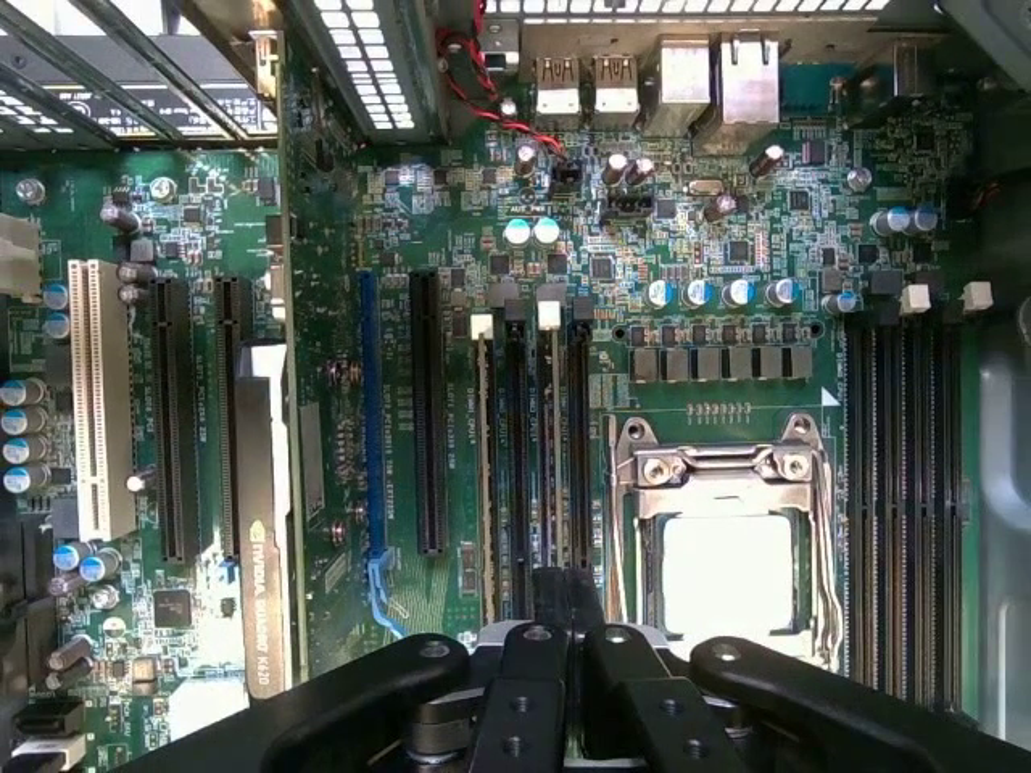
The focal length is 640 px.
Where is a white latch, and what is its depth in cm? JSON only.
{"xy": [548, 314], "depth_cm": 19.0}
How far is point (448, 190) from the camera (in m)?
0.206
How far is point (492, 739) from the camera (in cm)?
7.5
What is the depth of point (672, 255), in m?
0.209
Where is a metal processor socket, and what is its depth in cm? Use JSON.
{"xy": [725, 548], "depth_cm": 20.5}
